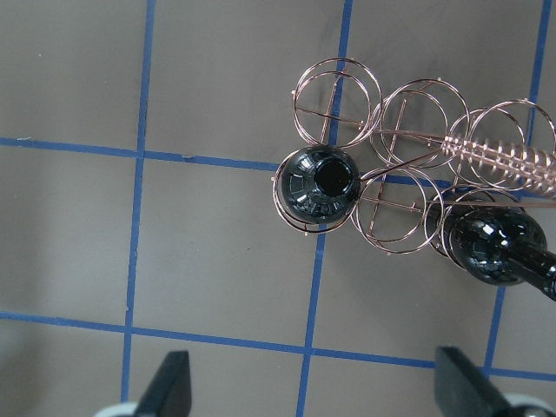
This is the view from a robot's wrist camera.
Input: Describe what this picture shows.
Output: A copper-coloured wire rack with round loops holds two dark, shiny bottles on a grey surface marked with a grid of blue lines, with dark gripper tips at the bottom edge.
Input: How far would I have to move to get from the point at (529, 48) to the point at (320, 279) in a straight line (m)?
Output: roughly 0.382m
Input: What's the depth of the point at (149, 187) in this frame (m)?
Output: roughly 0.521m
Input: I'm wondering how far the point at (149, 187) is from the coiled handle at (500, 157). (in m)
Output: roughly 0.433m
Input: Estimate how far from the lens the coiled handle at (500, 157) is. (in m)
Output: roughly 0.187m
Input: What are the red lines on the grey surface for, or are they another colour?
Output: The lines are blue, not red.
